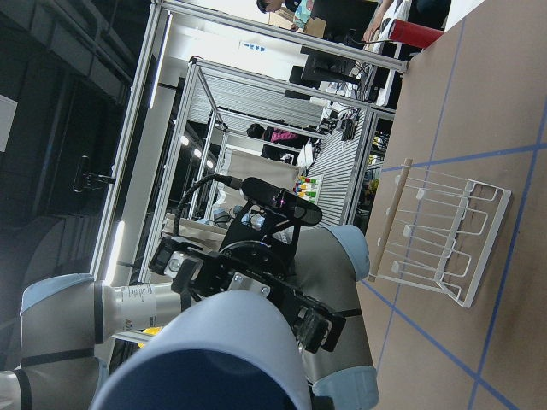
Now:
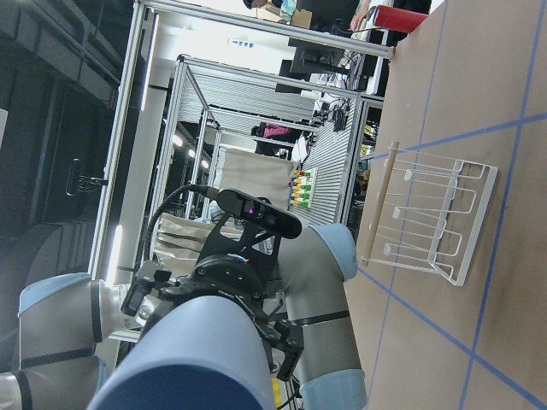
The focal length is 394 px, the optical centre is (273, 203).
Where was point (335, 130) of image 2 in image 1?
[343, 139]
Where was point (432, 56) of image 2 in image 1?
[447, 73]
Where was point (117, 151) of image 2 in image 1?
[126, 149]
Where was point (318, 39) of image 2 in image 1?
[331, 49]
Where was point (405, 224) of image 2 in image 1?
[413, 241]
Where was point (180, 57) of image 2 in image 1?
[193, 59]
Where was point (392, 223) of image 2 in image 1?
[401, 240]
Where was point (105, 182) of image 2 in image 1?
[113, 180]
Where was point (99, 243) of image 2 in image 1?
[103, 241]
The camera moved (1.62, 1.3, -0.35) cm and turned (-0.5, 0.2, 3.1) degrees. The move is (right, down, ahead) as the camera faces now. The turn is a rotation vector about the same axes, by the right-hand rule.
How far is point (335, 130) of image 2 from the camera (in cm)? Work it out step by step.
Same point in image 1: (343, 139)
Lens distortion: small
Without the rotation = (343, 139) rotated by (0.5, -0.2, -3.1) degrees = (338, 132)
Disparity in x = 338 - 335 = 3 px, too small to triangulate
Depth: about 239.2 cm
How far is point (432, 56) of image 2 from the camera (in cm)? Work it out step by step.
Same point in image 1: (447, 73)
Lens distortion: small
Without the rotation = (447, 73) rotated by (0.5, -0.2, -3.1) degrees = (438, 60)
Disparity in x = 438 - 432 = 6 px, too small to triangulate
Depth: about 107.7 cm
